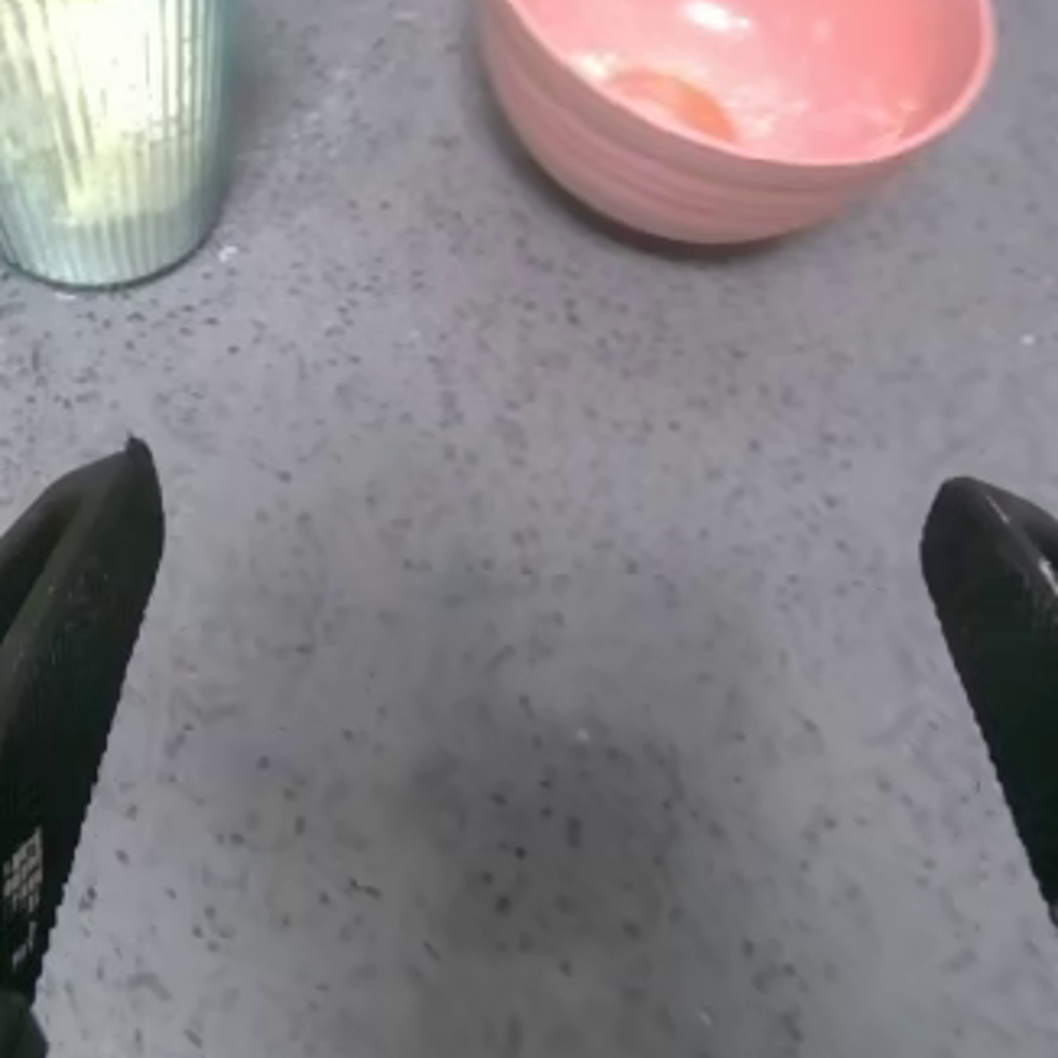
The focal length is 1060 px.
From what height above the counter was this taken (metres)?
0.253 metres
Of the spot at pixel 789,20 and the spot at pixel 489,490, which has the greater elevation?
the spot at pixel 789,20
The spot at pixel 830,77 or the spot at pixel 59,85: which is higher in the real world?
the spot at pixel 59,85
